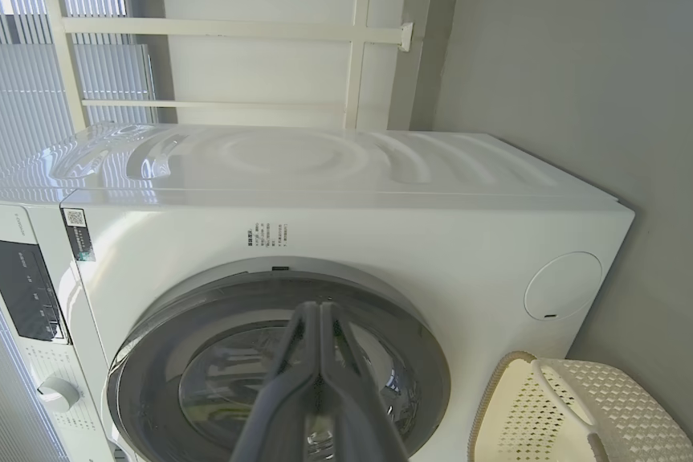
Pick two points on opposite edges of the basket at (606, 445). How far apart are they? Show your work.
Physical size ≈ 29.4 cm
Opposite edges: (469, 445), (691, 445)
Size in pixels = 691 - 469 = 222 px
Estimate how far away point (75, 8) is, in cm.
102.3
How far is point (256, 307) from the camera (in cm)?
44.0
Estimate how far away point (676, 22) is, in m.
0.418
